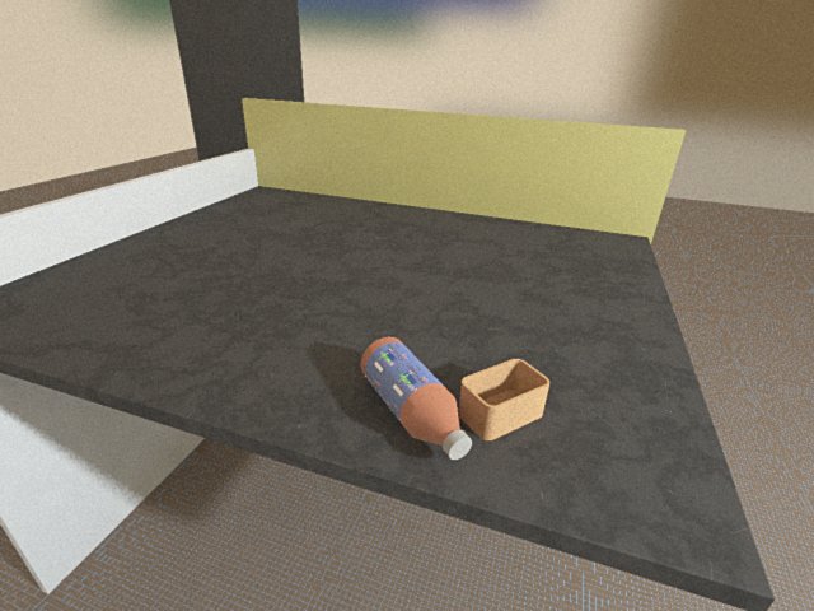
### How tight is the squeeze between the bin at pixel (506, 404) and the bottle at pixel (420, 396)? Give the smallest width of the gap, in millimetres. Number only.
18

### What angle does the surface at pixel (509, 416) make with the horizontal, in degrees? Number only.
90

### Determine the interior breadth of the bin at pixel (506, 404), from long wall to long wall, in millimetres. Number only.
57

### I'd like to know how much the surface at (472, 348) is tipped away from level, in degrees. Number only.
0

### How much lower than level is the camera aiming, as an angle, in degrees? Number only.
29

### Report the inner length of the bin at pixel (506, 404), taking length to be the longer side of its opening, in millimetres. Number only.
97

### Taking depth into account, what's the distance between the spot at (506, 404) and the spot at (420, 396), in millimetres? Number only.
104

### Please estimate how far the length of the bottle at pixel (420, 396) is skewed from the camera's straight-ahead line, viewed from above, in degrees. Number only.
30

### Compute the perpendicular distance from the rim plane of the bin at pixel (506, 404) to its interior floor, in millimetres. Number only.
50

